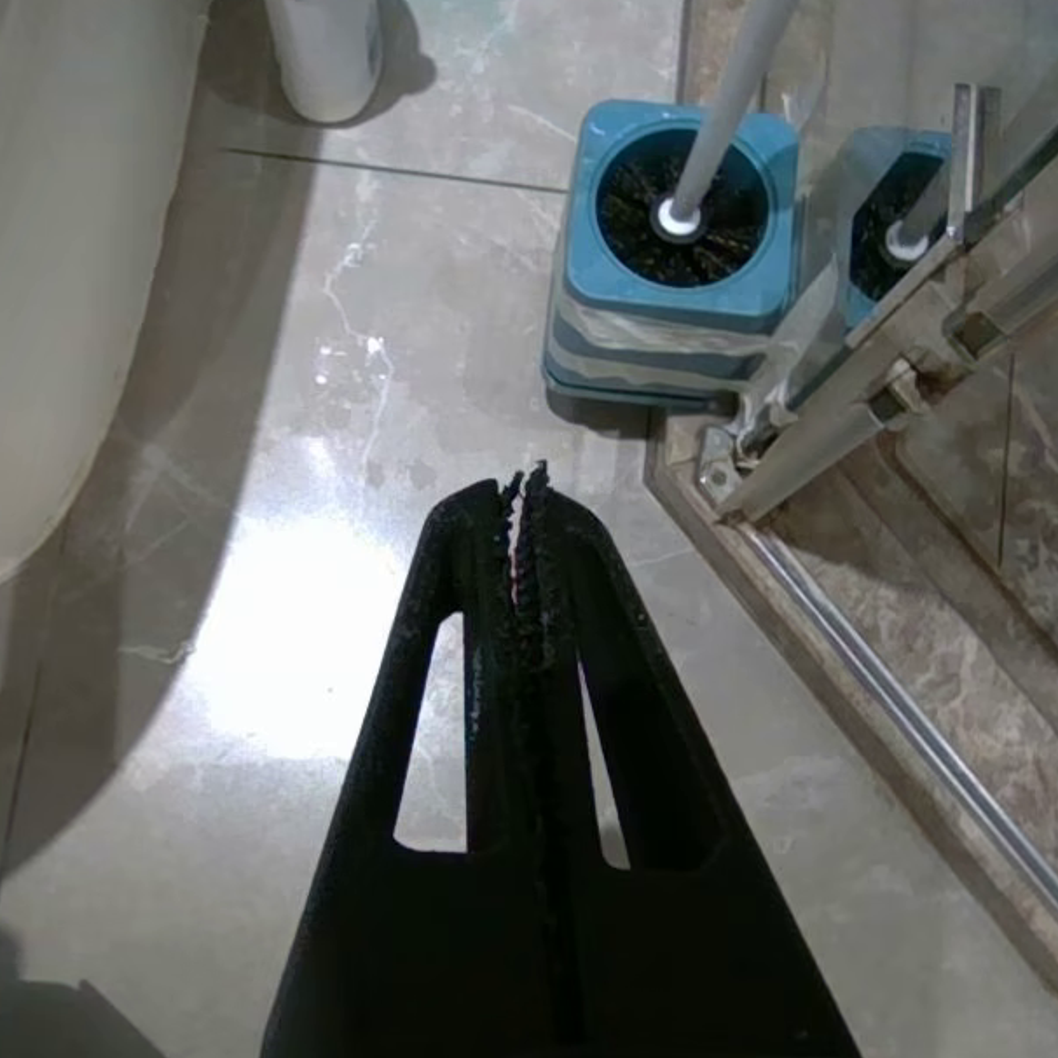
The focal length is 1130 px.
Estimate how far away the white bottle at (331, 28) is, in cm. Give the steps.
Real size ≈ 5.8 cm
Opposite edges: (273, 38), (377, 22)
Size in the image = sqrt((377 - 273)^2 + (38 - 22)^2) = 105 px
Depth = focal length * real size / size in the image = 1130 * 5.8 / 105 = 62.4 cm
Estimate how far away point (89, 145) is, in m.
0.563
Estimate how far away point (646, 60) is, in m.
0.706
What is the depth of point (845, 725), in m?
0.627
